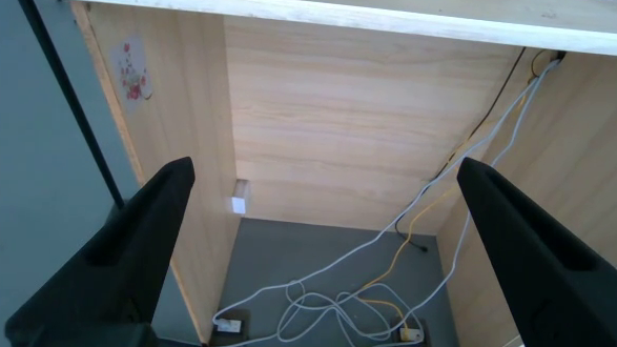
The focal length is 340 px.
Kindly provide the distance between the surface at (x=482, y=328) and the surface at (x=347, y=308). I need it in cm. approx. 39.0 cm
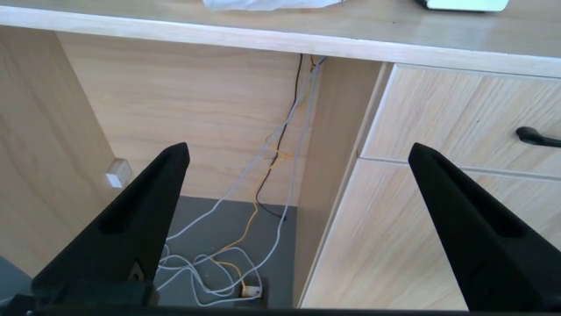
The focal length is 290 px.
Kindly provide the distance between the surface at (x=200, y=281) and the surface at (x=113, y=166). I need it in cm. approx. 55.6 cm
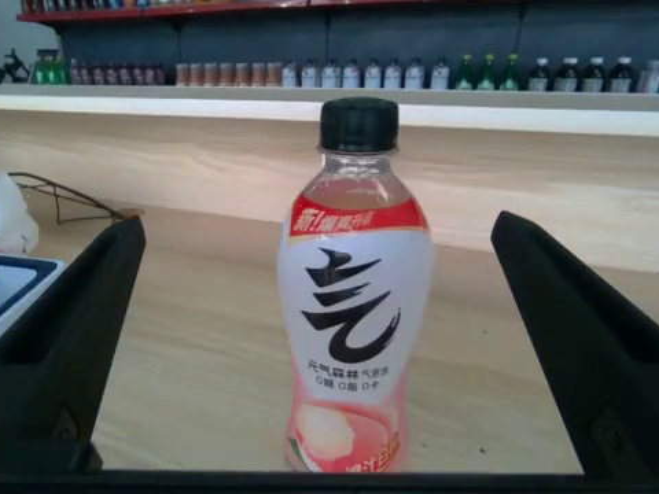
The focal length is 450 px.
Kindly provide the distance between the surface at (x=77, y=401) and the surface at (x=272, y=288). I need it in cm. approx. 38.7 cm
